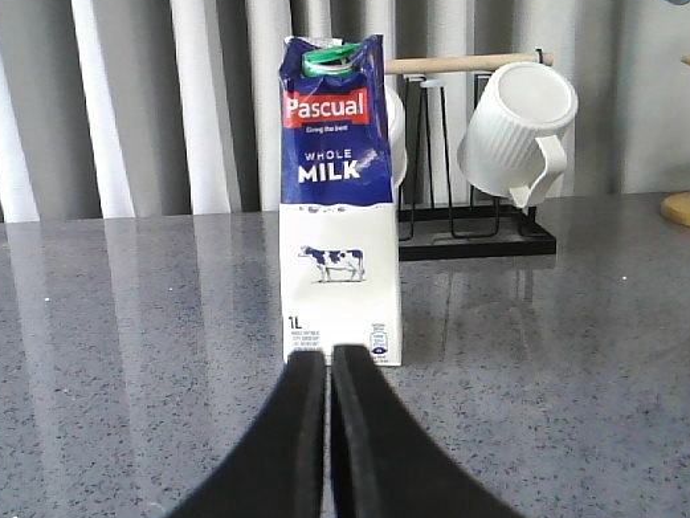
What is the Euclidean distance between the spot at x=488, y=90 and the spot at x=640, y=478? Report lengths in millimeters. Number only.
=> 335
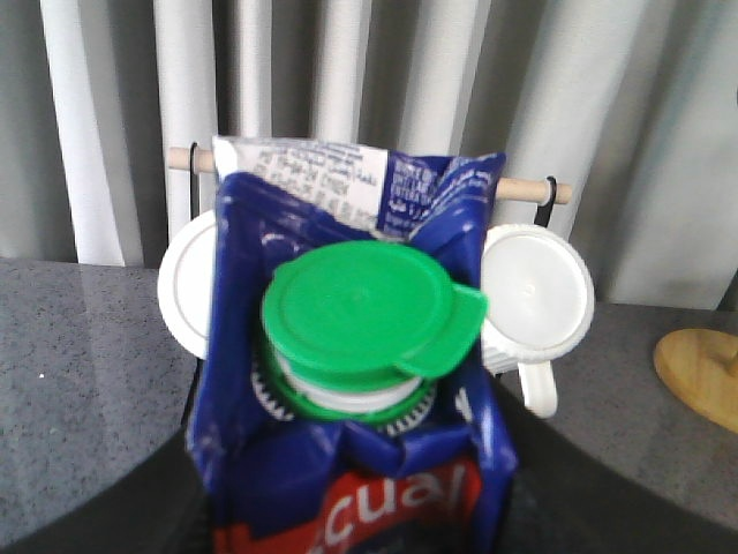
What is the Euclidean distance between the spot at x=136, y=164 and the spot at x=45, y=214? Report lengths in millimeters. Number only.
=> 107
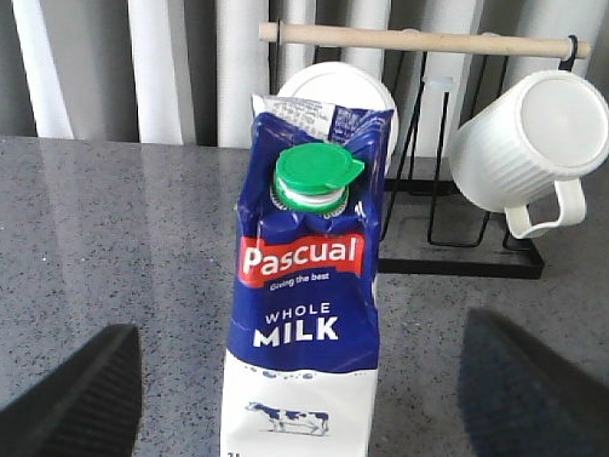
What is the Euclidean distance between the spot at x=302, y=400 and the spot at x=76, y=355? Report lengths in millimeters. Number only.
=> 188
